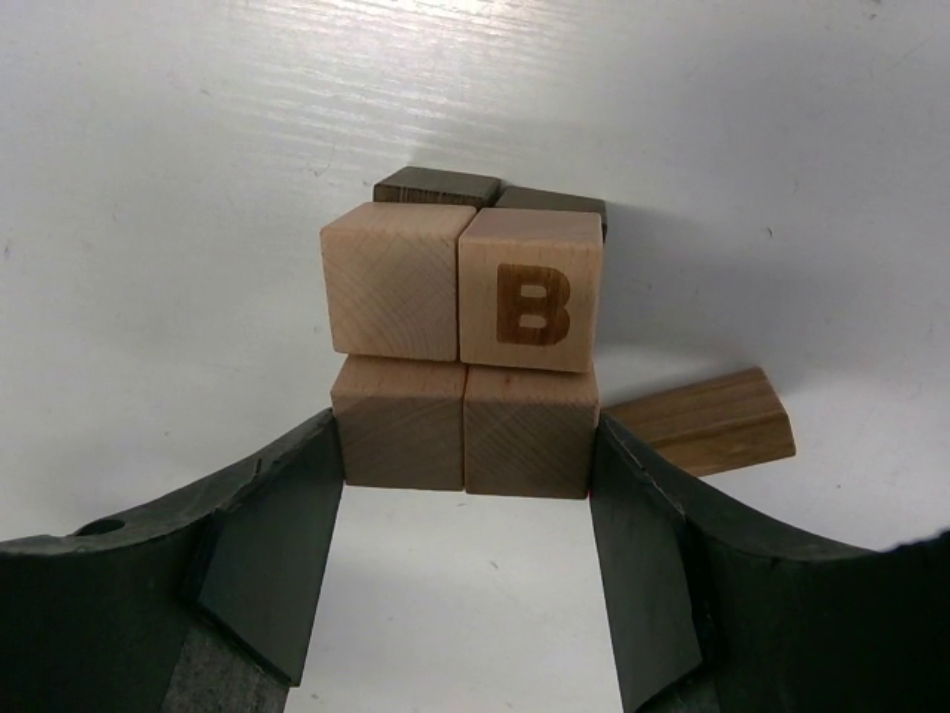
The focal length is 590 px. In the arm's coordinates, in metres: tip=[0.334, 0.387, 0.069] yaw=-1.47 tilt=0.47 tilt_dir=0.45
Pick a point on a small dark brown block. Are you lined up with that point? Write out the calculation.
Small dark brown block: pixel (413, 184)
Going straight down, the gripper lands at: (466, 425)
Offset right in the image ≈ -0.019 m
Offset up in the image ≈ 0.055 m
Image right, in the arm's axes = (cos(yaw), sin(yaw)) = (cos(-1.47), sin(-1.47)) = (0.101, -0.995)
Image up, in the arm's axes = (-sin(yaw), cos(yaw)) = (0.995, 0.101)
Move = offset right × image right + offset up × image up = -0.019 × (0.101, -0.995) + 0.055 × (0.995, 0.101) = (0.053, 0.024) m
Goal = tip + move = (0.334, 0.387) + (0.053, 0.024) = (0.387, 0.411) m
Length of the move = √(0.053² + 0.024²) = 0.058 m
Lined up (within 0.02 m)? 0.058 ≥ 0.02, so no
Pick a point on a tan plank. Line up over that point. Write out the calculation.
Tan plank: pixel (720, 424)
Going straight down, the gripper lands at: (466, 425)
Offset right in the image ≈ 0.068 m
Offset up in the image ≈ -0.010 m
Image right, in the arm's axes = (cos(yaw), sin(yaw)) = (cos(-1.47), sin(-1.47)) = (0.101, -0.995)
Image up, in the arm's axes = (-sin(yaw), cos(yaw)) = (0.995, 0.101)
Move = offset right × image right + offset up × image up = 0.068 × (0.101, -0.995) + (-0.010) × (0.995, 0.101) = (-0.003, -0.069) m
Goal = tip + move = (0.334, 0.387) + (-0.003, -0.069) = (0.331, 0.318) m
Length of the move = √((-0.003)² + (-0.069)²) = 0.069 m
Lined up already (within 0.02 m)? 0.069 ≥ 0.02, so no
